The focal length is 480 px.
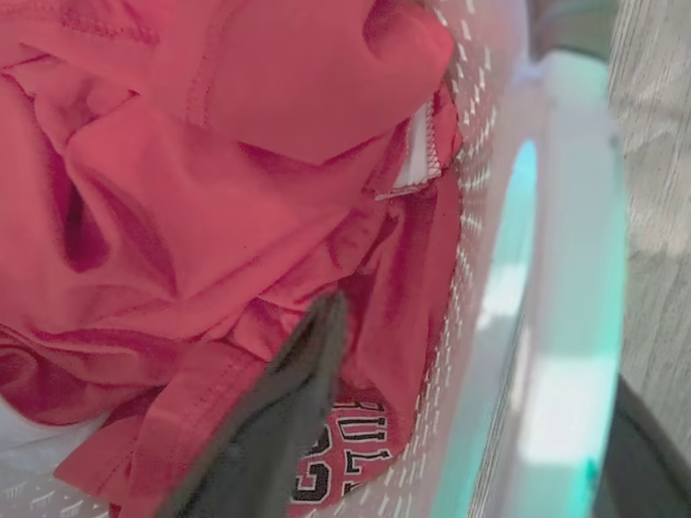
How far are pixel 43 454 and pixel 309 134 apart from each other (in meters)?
0.170

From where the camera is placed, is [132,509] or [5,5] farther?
[132,509]

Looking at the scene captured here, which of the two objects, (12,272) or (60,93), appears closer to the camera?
(60,93)

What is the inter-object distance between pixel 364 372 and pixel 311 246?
0.051 metres

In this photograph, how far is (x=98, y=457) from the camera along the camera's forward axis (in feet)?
0.658

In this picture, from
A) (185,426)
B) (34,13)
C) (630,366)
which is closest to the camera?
(34,13)

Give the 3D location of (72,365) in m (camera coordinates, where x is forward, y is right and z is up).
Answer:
(0.202, -0.101, -0.039)

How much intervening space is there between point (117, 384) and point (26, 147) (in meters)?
0.092

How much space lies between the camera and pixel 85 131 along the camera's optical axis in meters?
0.156

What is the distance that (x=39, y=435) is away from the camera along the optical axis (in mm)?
207

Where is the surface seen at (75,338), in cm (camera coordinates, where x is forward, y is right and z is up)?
(19.5, -9.6, -2.8)

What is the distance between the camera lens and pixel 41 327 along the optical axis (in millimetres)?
189

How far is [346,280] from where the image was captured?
187 millimetres

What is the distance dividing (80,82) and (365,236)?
99 mm

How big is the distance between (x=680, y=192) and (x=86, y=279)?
226mm

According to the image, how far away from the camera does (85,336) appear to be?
196mm

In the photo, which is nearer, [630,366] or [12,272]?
[12,272]

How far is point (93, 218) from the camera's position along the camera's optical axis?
17.1 cm

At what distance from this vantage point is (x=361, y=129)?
0.439ft

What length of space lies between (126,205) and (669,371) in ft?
0.736

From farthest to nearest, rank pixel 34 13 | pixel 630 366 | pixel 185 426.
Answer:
1. pixel 630 366
2. pixel 185 426
3. pixel 34 13

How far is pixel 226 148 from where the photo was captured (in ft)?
0.489

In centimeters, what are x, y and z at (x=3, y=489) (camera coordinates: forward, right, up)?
(20.8, -12.8, -8.7)
